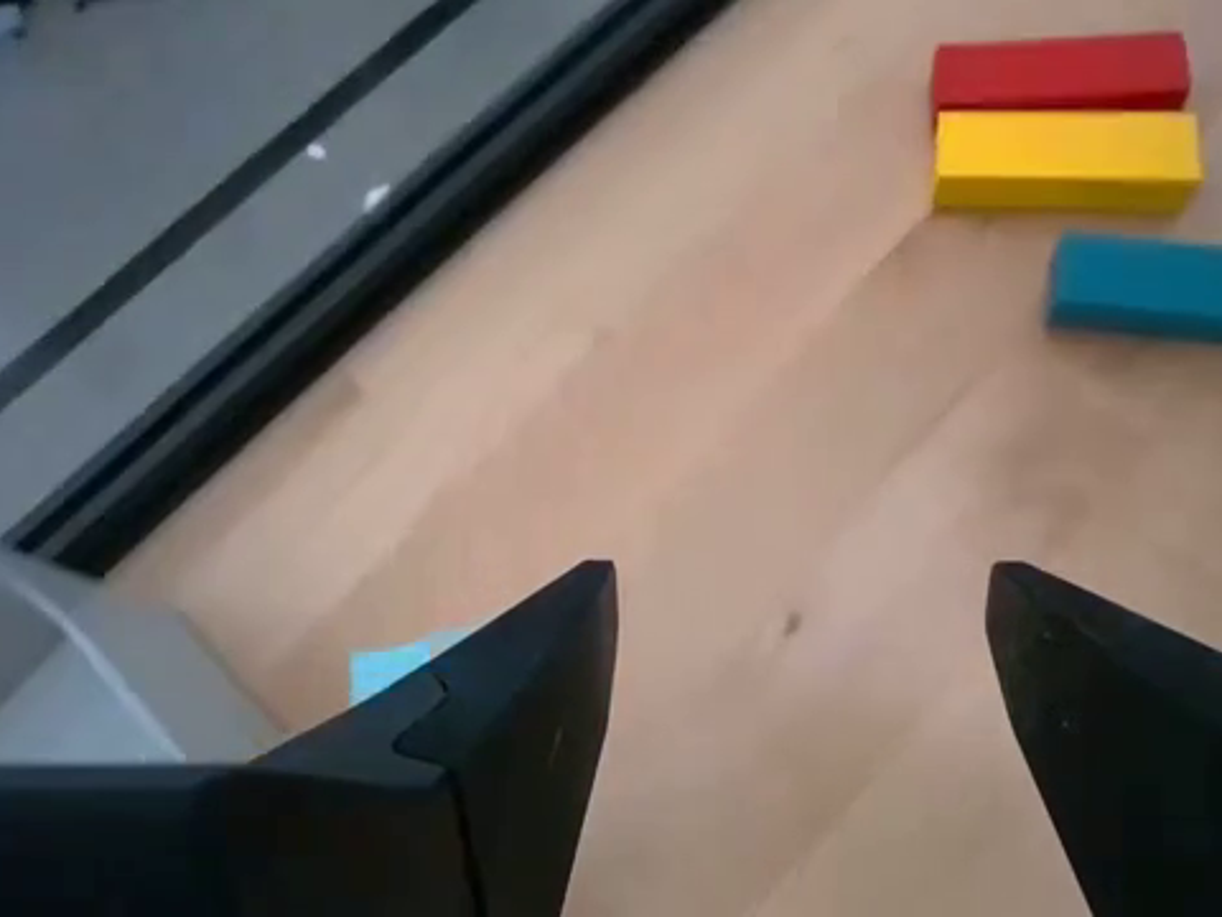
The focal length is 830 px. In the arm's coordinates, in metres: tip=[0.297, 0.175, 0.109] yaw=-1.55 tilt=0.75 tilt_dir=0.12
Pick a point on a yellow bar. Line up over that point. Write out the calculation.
Yellow bar: at (1024, 161)
Where the gripper would land: (803, 710)
Error right in the picture: about 0.073 m
Error up in the picture: about 0.155 m
Picture right, in the arm's axes = (cos(yaw), sin(yaw)) = (cos(-1.55), sin(-1.55)) = (0.021, -1.000)
Picture up, in the arm's axes = (-sin(yaw), cos(yaw)) = (1.000, 0.021)
Move = error right * picture right + error up * picture up = 0.073 * (0.021, -1.000) + 0.155 * (1.000, 0.021) = (0.157, -0.070) m
Goal = tip + move = (0.297, 0.175) + (0.157, -0.070) = (0.454, 0.105) m
Length of the move = sqrt(0.157^2 + (-0.070)^2) = 0.172 m
Lined up to begin with (within 0.02 m)? 0.172 >= 0.02, so no
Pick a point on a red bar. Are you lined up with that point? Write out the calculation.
Red bar: at (1108, 72)
Where the gripper would land: (803, 710)
Error right in the picture: about 0.102 m
Error up in the picture: about 0.184 m
Picture right, in the arm's axes = (cos(yaw), sin(yaw)) = (cos(-1.55), sin(-1.55)) = (0.021, -1.000)
Picture up, in the arm's axes = (-sin(yaw), cos(yaw)) = (1.000, 0.021)
Move = error right * picture right + error up * picture up = 0.102 * (0.021, -1.000) + 0.184 * (1.000, 0.021) = (0.186, -0.098) m
Goal = tip + move = (0.297, 0.175) + (0.186, -0.098) = (0.483, 0.077) m
Length of the move = sqrt(0.186^2 + (-0.098)^2) = 0.210 m
Lined up (within 0.02 m)? 0.210 >= 0.02, so no
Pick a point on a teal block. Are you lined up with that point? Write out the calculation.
Teal block: at (1154, 289)
Where the gripper would land: (803, 710)
Error right in the picture: about 0.102 m
Error up in the picture: about 0.108 m
Picture right, in the arm's axes = (cos(yaw), sin(yaw)) = (cos(-1.55), sin(-1.55)) = (0.021, -1.000)
Picture up, in the arm's axes = (-sin(yaw), cos(yaw)) = (1.000, 0.021)
Move = error right * picture right + error up * picture up = 0.102 * (0.021, -1.000) + 0.108 * (1.000, 0.021) = (0.110, -0.100) m
Goal = tip + move = (0.297, 0.175) + (0.110, -0.100) = (0.407, 0.075) m
Length of the move = sqrt(0.110^2 + (-0.100)^2) = 0.149 m
Lined up (within 0.02 m)? 0.149 >= 0.02, so no
